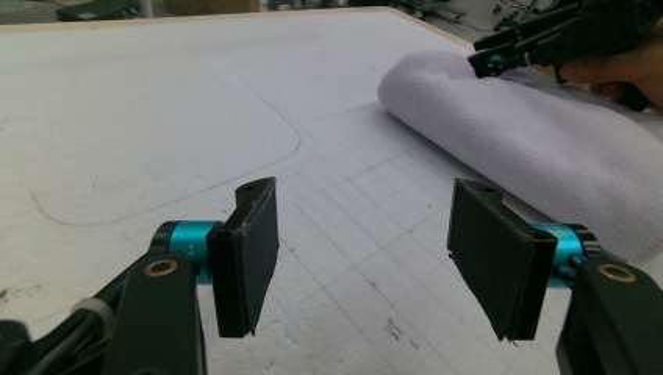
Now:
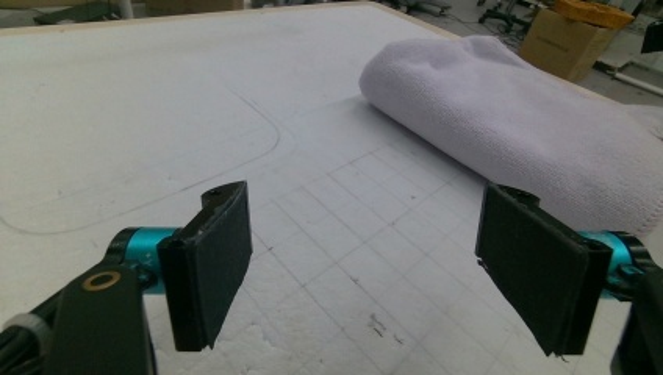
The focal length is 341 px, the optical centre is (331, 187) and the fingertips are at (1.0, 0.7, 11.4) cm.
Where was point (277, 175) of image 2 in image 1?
[298, 178]
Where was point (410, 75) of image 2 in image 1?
[428, 85]
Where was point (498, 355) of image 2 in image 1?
[510, 364]
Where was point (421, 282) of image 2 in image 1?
[437, 289]
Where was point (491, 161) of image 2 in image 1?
[509, 171]
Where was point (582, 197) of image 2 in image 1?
[601, 207]
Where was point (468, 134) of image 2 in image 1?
[486, 144]
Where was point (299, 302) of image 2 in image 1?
[320, 303]
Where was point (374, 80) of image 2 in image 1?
[392, 89]
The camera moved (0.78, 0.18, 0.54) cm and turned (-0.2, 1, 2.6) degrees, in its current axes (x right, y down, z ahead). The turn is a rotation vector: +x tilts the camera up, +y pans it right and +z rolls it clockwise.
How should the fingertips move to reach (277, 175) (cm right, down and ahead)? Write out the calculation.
In image 1: (298, 178)
Lens distortion: small
With the camera's turn undone = (298, 178) rotated by (0.2, -1, -2.6) degrees = (292, 178)
Disparity in x = 292 − 277 = 15 px
Pixels from centre = 292 − 331 = -39 px
Depth = (focal length × move right − pixels from centre × move ahead) / disparity = (341 × 0.78 − (-39) × 0.54) / 15 = (265.98 − (-21.06)) / 15 = 287.04 / 15 = 19.1 cm
Right of the camera = (x − centre x) × depth / focal length = (277 − 331) × 19.1 / 341 = -3.0 cm
Down from the camera = (y − centre y) × depth / focal length = (175 − 187) × 19.1 / 341 = -0.7 cm
From the fingertips = (right, down, depth) − fingertips = (-3.0, -0.7, 19.1) − (1.0, 0.7, 11.4) = (-4.0, -1.4, 7.7) cm
Would closing now pinch that exact spot? no
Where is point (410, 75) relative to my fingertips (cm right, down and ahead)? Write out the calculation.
In image 1: (428, 85)
Lens distortion: small
With the camera's turn undone = (428, 85) rotated by (0.2, -1, -2.6) degrees = (417, 80)
Disparity in x = 417 − 410 = 7 px, too small to triangulate
Depth by eye ≈ 23.0 cm
Right of the camera = (x − centre x) × depth / focal length = (410 − 331) × 23.0 / 341 = 5.3 cm
Down from the camera = (y − centre y) × depth / focal length = (75 − 187) × 23.0 / 341 = -7.6 cm
From the fingertips = (right, down, depth) − fingertips = (5.3, -7.6, 23.0) − (1.0, 0.7, 11.4) = (4.3, -8.3, 11.6) cm
Would closing now pinch that exact spot? no
